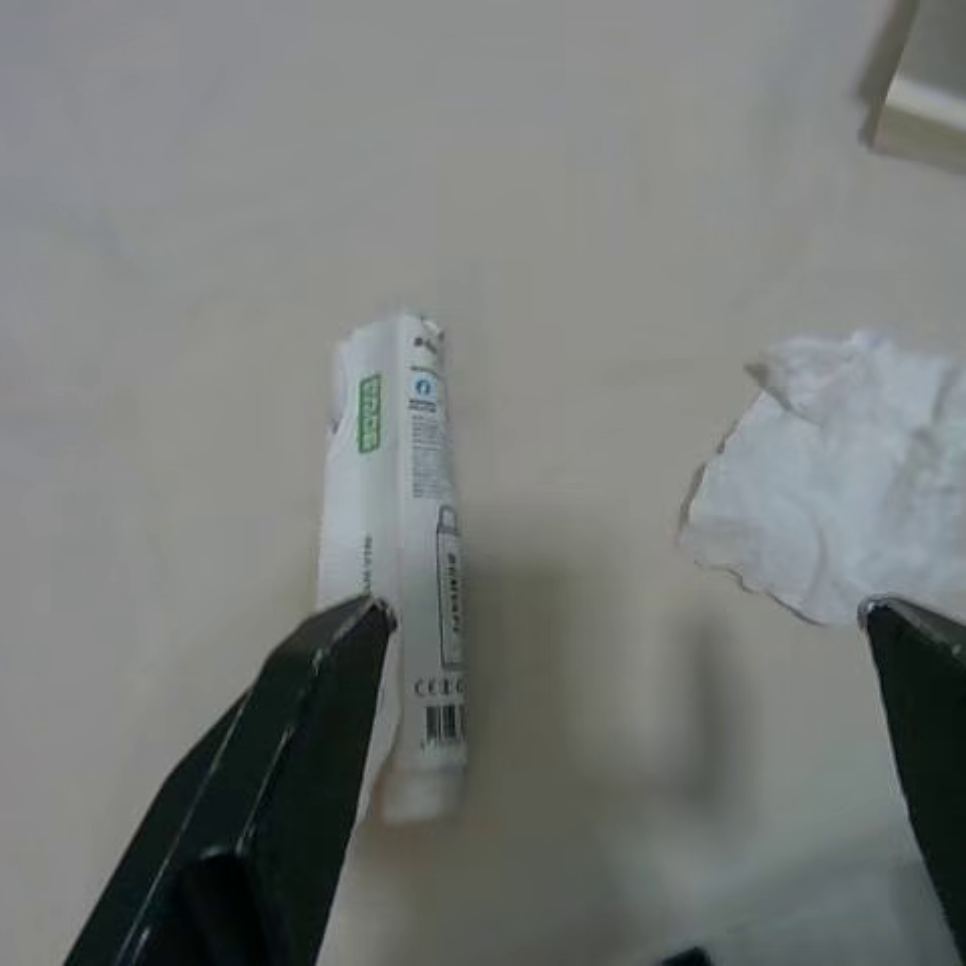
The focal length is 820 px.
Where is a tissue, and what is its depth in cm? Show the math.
Pixel: (832, 494)
Opposite edges: (723, 446), (963, 507)
Apparent size = √((963 - 723)² + (507 - 446)²) = 248 px
Real size ≈ 7.7 cm
Depth = focal length · real size / apparent size = 820 · 7.7 / 248 = 25.5 cm
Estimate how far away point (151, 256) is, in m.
0.340
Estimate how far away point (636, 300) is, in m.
0.305
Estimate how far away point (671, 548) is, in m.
0.267
